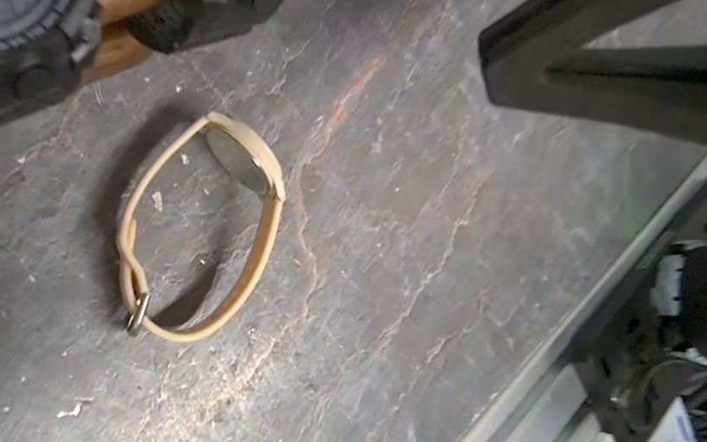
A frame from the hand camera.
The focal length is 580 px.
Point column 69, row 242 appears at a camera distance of 17.8 centimeters.
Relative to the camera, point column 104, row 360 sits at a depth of 18.2 centimeters.
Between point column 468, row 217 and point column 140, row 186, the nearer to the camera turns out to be point column 140, row 186.
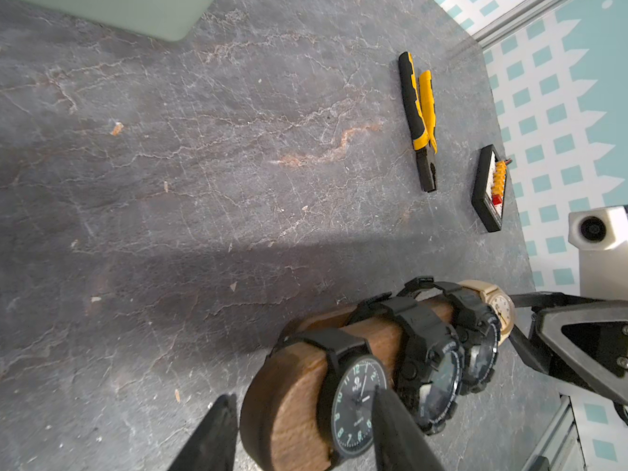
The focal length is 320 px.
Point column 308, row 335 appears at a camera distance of 14.1 centimeters.
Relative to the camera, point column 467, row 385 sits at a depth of 20.6 centimeters.
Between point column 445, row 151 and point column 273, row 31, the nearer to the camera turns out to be point column 273, row 31.
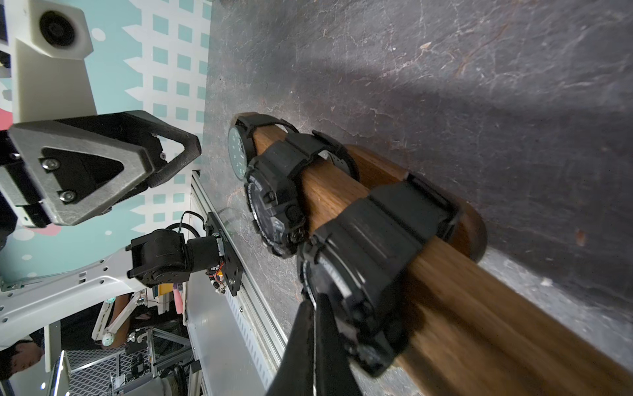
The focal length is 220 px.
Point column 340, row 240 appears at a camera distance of 8.2 centimeters.
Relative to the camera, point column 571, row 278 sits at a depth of 10.5 centimeters.
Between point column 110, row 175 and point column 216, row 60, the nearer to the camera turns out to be point column 110, row 175.
